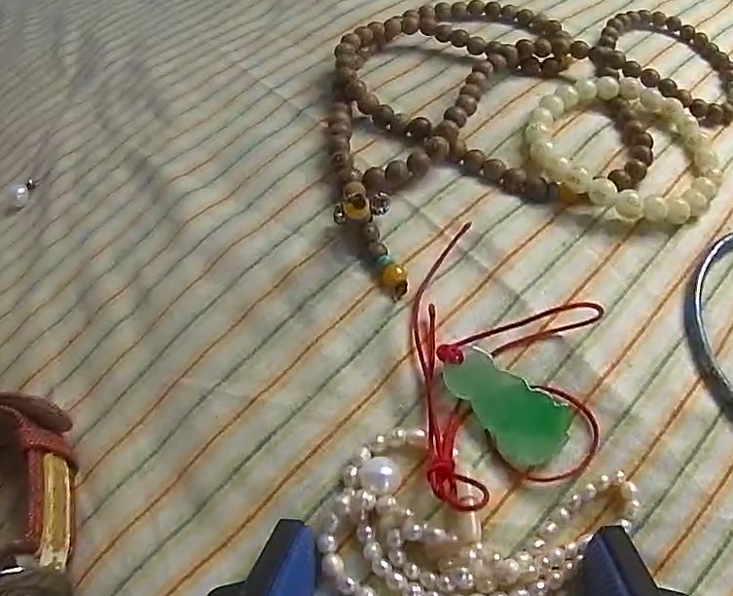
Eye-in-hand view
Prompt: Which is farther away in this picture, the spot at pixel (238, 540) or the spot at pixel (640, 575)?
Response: The spot at pixel (238, 540).

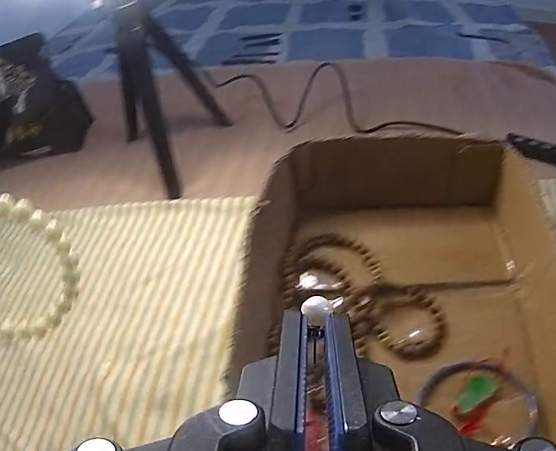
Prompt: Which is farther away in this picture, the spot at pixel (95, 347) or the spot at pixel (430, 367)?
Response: The spot at pixel (95, 347).

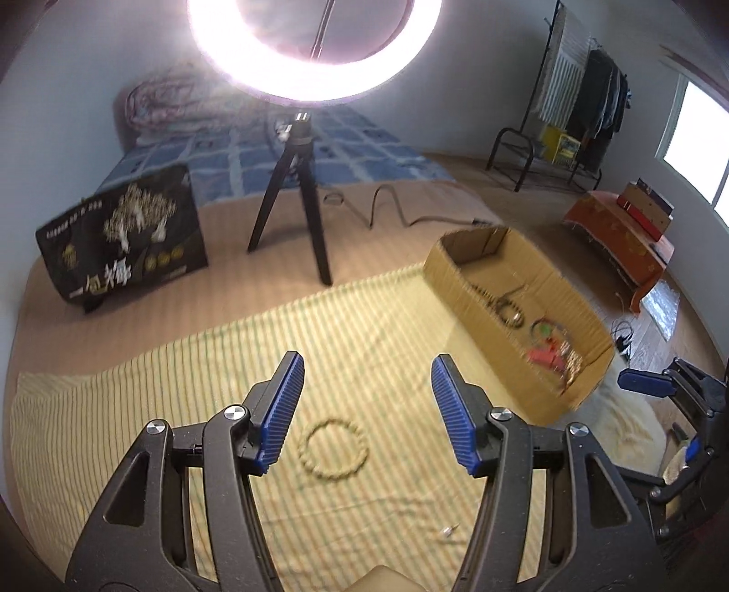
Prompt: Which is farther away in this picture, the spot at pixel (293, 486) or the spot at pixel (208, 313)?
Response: The spot at pixel (208, 313).

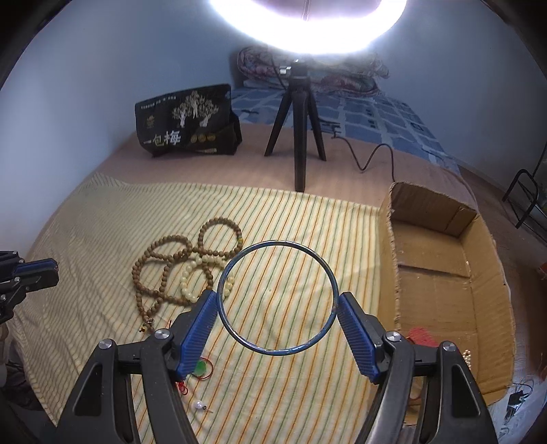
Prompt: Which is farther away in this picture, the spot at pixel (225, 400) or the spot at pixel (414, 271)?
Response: The spot at pixel (414, 271).

